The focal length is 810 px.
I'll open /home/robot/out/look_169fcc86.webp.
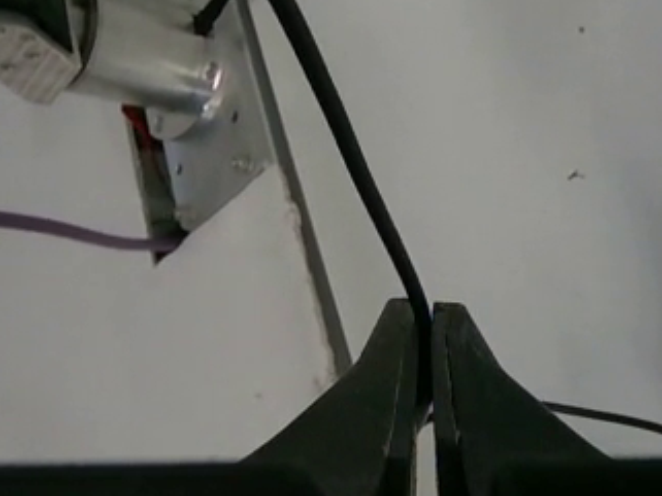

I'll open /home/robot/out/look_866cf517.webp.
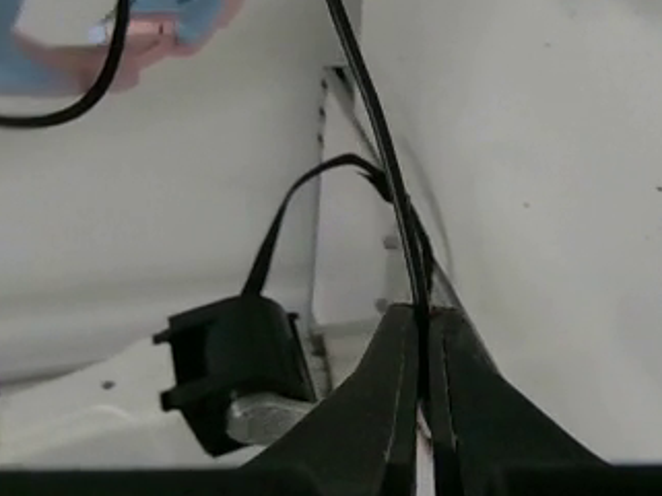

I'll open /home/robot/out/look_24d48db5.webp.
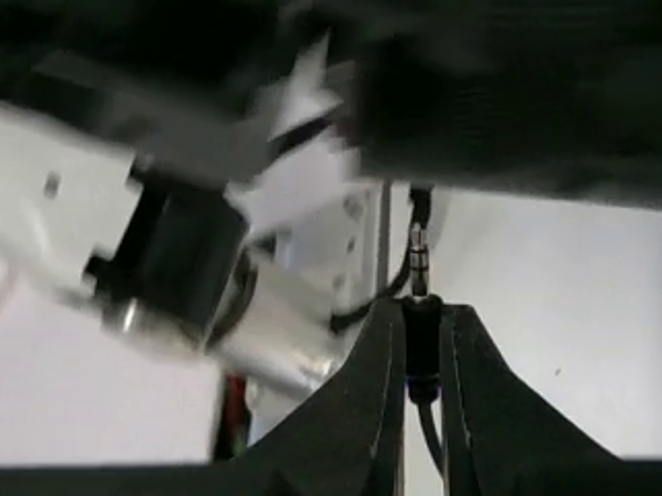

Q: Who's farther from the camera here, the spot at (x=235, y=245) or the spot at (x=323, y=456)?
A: Measured from the camera, the farther of the spot at (x=235, y=245) and the spot at (x=323, y=456) is the spot at (x=235, y=245).
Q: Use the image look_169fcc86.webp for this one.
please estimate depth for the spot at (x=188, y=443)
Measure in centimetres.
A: The spot at (x=188, y=443) has a depth from the camera of 48.8cm.
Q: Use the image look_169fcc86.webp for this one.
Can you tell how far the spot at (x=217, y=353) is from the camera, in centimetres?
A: The range from the camera to the spot at (x=217, y=353) is 47.2cm.
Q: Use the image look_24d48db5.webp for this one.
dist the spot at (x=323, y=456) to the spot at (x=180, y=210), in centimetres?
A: The spot at (x=180, y=210) lies at a distance from the spot at (x=323, y=456) of about 32.7cm.
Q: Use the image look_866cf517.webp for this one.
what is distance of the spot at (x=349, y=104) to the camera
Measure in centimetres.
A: The depth of the spot at (x=349, y=104) is 70.8cm.
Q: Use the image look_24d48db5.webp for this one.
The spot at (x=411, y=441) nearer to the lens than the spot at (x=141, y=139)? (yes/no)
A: no
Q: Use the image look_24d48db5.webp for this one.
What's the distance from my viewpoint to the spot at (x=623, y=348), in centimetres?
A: The camera's distance to the spot at (x=623, y=348) comes out to 36.4cm.
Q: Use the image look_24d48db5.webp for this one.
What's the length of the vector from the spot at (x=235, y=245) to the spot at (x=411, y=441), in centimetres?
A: The segment joining the spot at (x=235, y=245) and the spot at (x=411, y=441) has a length of 13.6cm.
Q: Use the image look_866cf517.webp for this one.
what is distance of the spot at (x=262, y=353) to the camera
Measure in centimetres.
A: The spot at (x=262, y=353) has a depth from the camera of 47.6cm.
